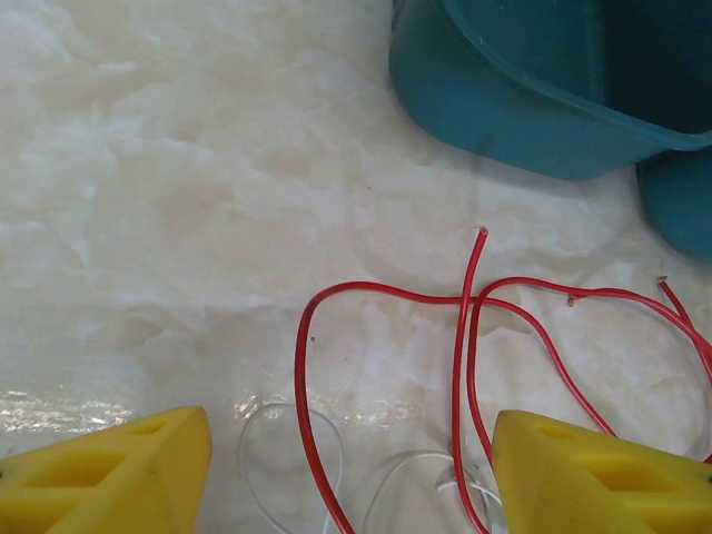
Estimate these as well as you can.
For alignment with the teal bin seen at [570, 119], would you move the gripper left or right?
Right
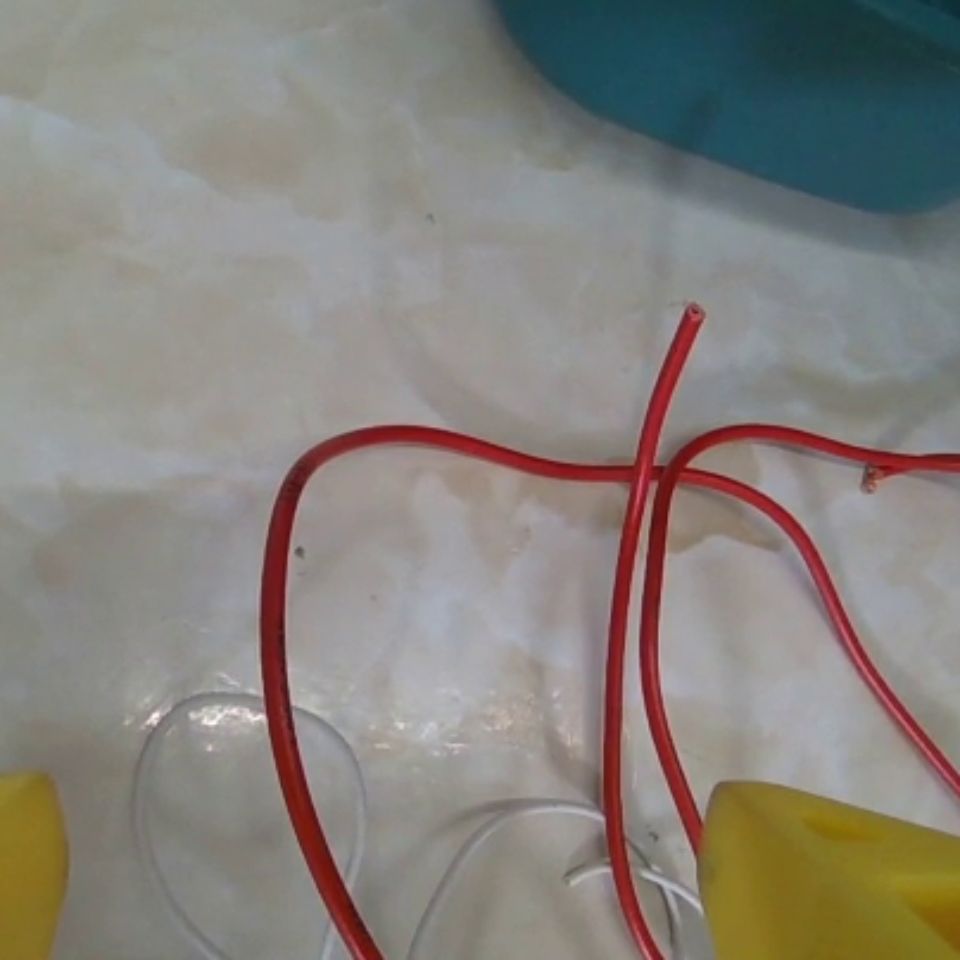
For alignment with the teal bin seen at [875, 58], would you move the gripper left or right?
Right
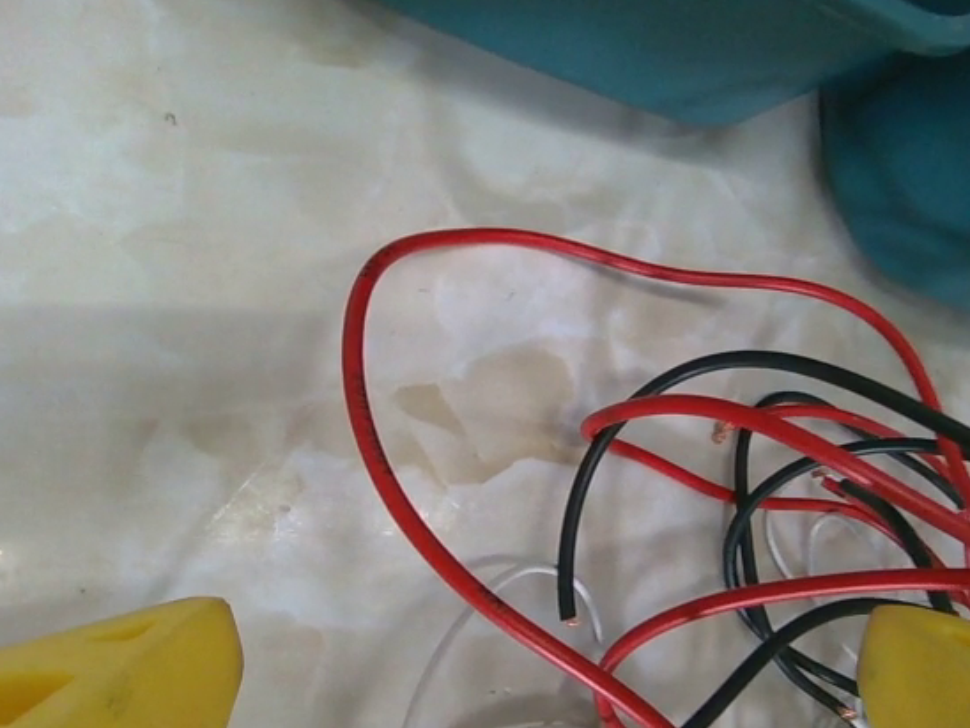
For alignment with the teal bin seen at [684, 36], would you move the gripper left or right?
Right
